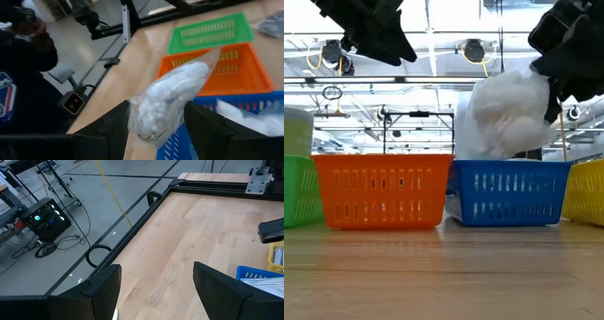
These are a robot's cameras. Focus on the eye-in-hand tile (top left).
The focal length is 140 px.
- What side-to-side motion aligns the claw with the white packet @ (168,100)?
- Right: 0.7cm
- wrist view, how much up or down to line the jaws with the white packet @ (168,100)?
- Up: 0.9cm
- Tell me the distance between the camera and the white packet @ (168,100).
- About 9.9cm
